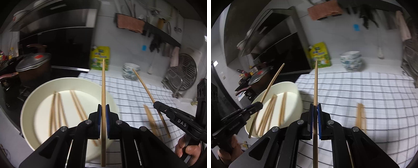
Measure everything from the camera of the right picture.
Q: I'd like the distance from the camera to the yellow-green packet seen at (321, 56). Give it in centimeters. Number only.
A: 52.7
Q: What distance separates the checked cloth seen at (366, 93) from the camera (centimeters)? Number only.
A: 26.0
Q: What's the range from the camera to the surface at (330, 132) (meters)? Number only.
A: 0.064
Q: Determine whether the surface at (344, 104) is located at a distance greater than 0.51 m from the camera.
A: no
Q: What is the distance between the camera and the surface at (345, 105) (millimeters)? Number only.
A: 256
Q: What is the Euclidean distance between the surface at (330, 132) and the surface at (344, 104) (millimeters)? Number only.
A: 217
